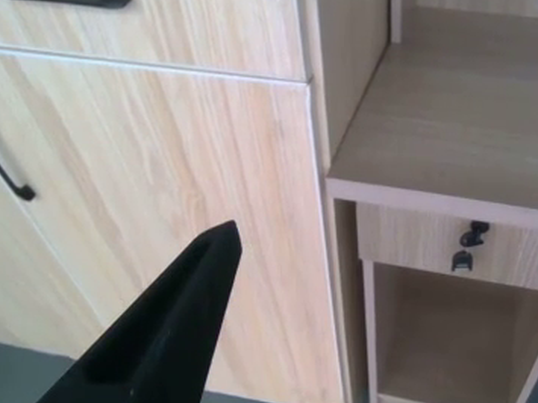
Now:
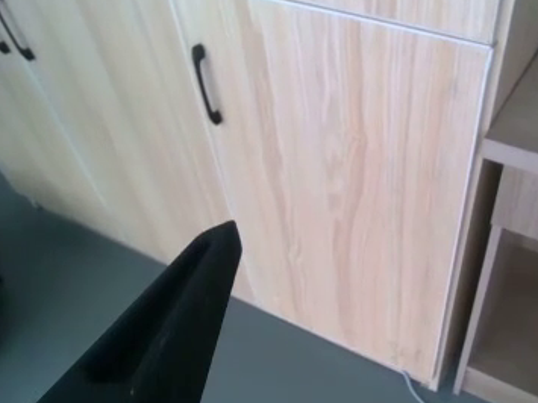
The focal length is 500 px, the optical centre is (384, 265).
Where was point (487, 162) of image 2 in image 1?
[338, 201]
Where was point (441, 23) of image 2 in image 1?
[246, 64]
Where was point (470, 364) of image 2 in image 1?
[380, 391]
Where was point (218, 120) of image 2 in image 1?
[30, 195]
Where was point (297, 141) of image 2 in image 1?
[128, 206]
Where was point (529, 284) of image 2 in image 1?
[426, 292]
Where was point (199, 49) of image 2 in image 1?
out of view
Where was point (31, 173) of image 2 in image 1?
out of view
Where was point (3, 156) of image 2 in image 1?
out of view
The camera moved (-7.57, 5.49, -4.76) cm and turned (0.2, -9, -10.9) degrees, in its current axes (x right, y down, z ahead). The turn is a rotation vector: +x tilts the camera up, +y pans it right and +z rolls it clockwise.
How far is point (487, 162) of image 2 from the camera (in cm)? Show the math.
In image 1: (338, 201)
Lens distortion: small
Corrected for the turn = (338, 201) rotated by (-0.2, 9, 10.9) degrees = (429, 203)
Disparity in x = 429 - 487 = -58 px
Pixels from centre = 429 - 384 = 45 px
Depth = (focal length · move right - pixels from centre · move ahead) / disparity = (500 · (-7.57) - 45 · (-4.76)) / (-58) = (-3785 - (-214.2)) / (-58) = -3570.8 / (-58) = 61.6 cm
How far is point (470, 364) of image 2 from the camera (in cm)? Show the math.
In image 1: (380, 391)
Lens distortion: small
Corrected for the turn = (380, 391) rotated by (-0.2, 9, 10.9) degrees = (434, 398)
Disparity in x = 434 - 470 = -36 px
Pixels from centre = 434 - 384 = 50 px
Depth = (focal length · move right - pixels from centre · move ahead) / disparity = (500 · (-7.57) - 50 · (-4.76)) / (-36) = (-3785 - (-238)) / (-36) = -3547 / (-36) = 98.5 cm
